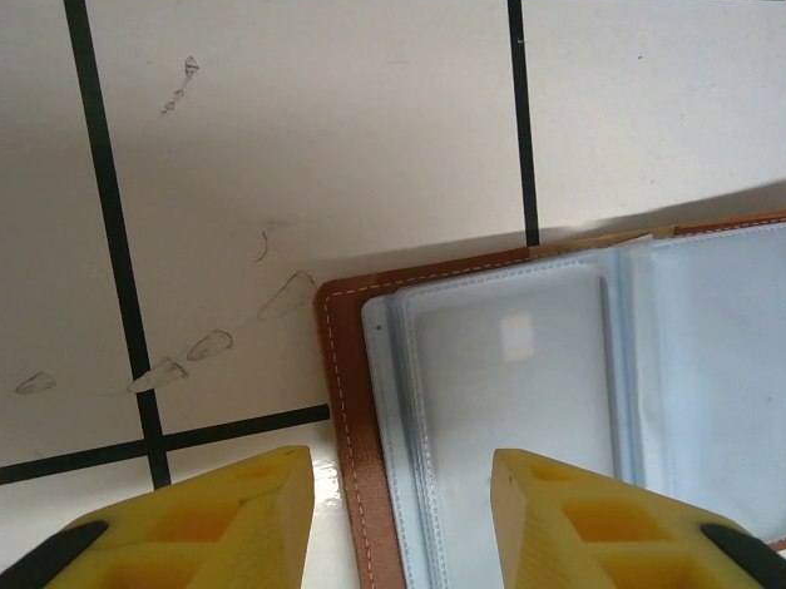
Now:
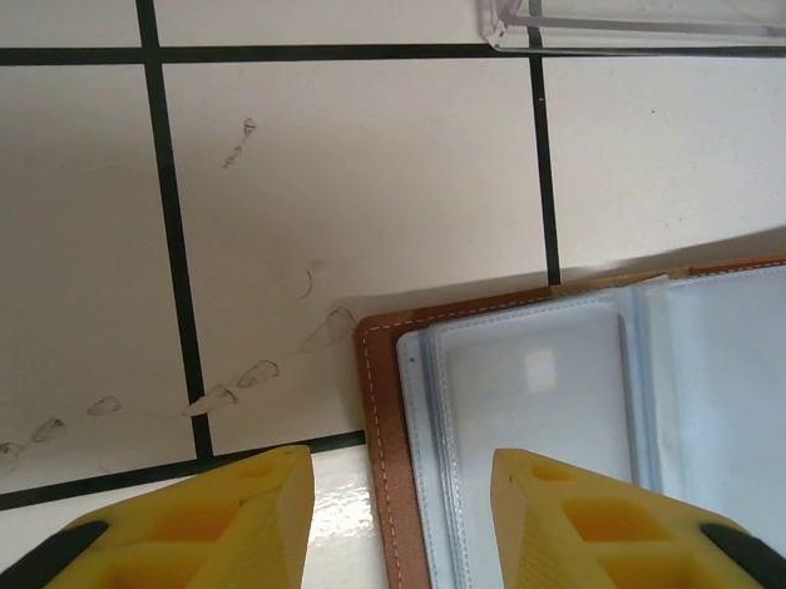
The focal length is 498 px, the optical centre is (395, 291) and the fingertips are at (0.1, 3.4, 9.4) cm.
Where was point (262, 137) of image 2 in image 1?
[206, 79]
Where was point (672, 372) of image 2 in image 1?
[655, 338]
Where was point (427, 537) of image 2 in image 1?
[397, 515]
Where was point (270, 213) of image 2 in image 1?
[218, 167]
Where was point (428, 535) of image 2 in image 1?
[398, 513]
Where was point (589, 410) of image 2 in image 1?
[569, 379]
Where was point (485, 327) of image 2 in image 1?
[458, 291]
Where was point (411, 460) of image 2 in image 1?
[379, 435]
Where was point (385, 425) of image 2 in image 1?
[350, 398]
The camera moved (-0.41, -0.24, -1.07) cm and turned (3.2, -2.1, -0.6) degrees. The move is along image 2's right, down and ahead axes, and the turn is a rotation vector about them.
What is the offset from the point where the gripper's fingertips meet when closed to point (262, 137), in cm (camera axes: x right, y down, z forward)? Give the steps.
Match in image 1: (206, 79)
Lens distortion: small
Without the rotation = (206, 79) rotated by (-3.2, 2.1, 0.6) degrees = (232, 112)
Shift in x = 232 − 262 = -30 px
Pixels from centre = 232 − 395 = -163 px
Depth = (focal length × move right − pixels from centre × move ahead) ÷ shift = (498 × (-0.41) − (-163) × (-1.07)) ÷ (-30) = (-204.18 − 174.41) ÷ (-30) = -378.59 ÷ (-30) = 12.6 cm
Right of the camera = (x − centre x) × depth ÷ focal length = (262 − 395) × 12.6 ÷ 498 = -3.4 cm
Down from the camera = (y − centre y) × depth ÷ focal length = (137 − 291) × 12.6 ÷ 498 = -3.9 cm
From the fingertips = (right, down, depth) − fingertips = (-3.4, -3.9, 12.6) − (0.1, 3.4, 9.4) = (-3.5, -7.3, 3.2) cm
Would closing now pinch that exact spot? no
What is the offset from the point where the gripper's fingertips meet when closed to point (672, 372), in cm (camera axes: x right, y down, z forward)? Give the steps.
Match in image 1: (655, 338)
Lens distortion: small
Without the rotation = (655, 338) rotated by (-3.2, 2.1, 0.6) degrees = (680, 370)
Shift in x = 680 − 672 = 8 px, too small to triangulate
Depth ≈ 14.1 cm
Right of the camera = (x − centre x) × depth ÷ focal length = (672 − 395) × 14.1 ÷ 498 = 7.8 cm
Down from the camera = (y − centre y) × depth ÷ focal length = (372 − 291) × 14.1 ÷ 498 = 2.3 cm
From the fingertips = (right, down, depth) − fingertips = (7.8, 2.3, 14.1) − (0.1, 3.4, 9.4) = (7.7, -1.1, 4.7) cm
Would closing now pinch that exact spot? no
